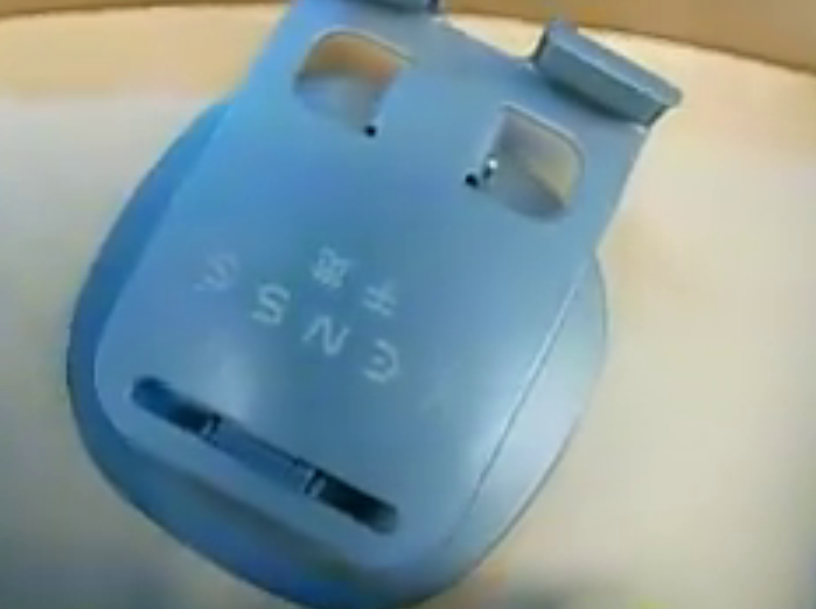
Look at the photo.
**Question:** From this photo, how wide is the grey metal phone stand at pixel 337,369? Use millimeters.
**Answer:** 77 millimeters

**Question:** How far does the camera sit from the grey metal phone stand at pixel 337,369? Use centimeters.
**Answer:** 10.0 centimeters

